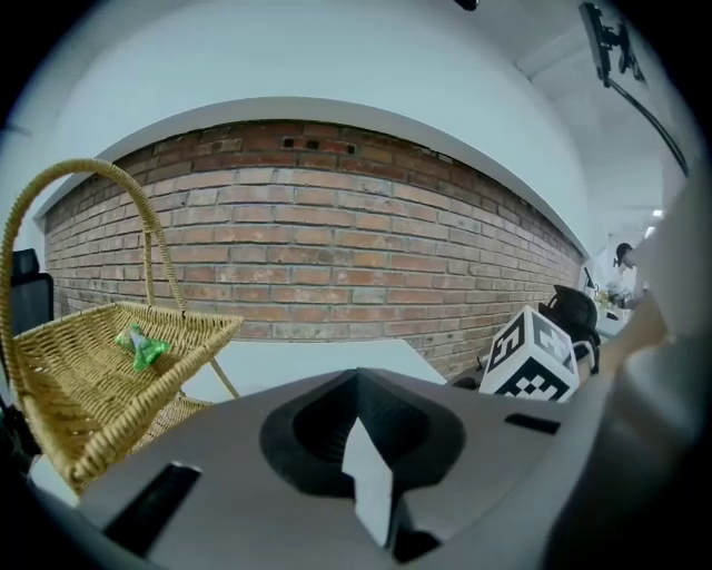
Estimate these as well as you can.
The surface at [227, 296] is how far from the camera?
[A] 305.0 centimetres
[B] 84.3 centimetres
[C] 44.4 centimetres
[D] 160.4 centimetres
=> [C] 44.4 centimetres
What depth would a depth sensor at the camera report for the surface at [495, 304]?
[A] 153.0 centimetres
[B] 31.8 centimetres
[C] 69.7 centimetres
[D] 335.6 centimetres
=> [C] 69.7 centimetres
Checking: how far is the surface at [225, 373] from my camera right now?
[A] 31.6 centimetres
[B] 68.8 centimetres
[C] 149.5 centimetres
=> [A] 31.6 centimetres
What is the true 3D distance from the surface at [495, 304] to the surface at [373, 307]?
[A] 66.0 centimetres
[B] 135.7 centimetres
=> [A] 66.0 centimetres
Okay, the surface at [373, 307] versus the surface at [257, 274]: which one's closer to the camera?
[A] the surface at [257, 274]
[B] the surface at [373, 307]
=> [A] the surface at [257, 274]
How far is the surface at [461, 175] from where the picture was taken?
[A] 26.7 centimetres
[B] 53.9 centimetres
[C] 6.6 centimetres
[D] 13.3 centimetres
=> [B] 53.9 centimetres
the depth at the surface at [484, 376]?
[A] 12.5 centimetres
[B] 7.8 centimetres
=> [A] 12.5 centimetres
